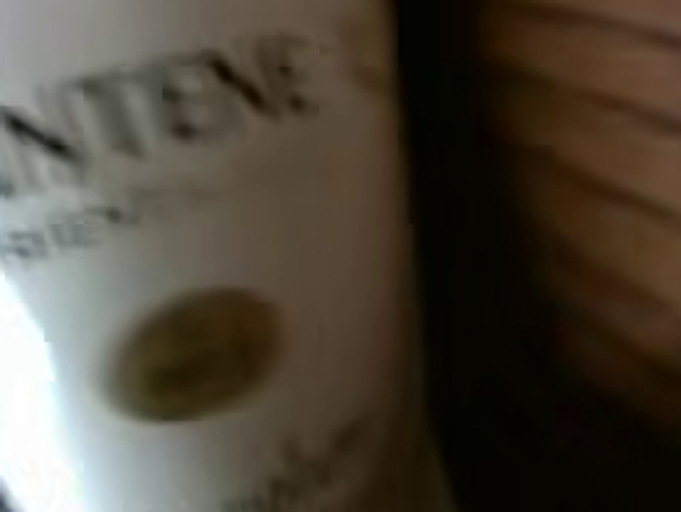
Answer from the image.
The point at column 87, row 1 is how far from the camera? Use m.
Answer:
0.077 m
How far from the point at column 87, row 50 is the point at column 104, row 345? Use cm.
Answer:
2.9 cm
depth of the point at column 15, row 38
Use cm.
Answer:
7.5 cm
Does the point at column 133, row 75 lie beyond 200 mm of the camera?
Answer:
no
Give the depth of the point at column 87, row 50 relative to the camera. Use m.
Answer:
0.078 m
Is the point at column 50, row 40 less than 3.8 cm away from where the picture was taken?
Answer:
no
